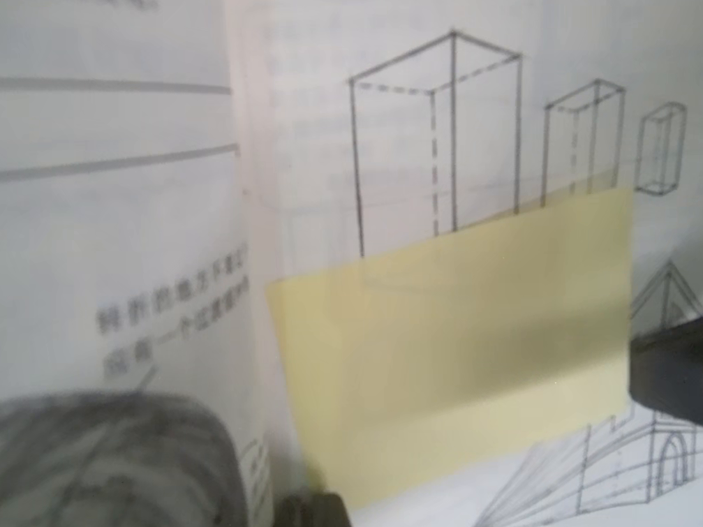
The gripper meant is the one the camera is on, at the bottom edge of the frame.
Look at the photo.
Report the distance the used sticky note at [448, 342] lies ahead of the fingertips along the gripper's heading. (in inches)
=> Approx. 0.7 in.
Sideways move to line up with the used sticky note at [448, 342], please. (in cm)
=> Right 2.8 cm.
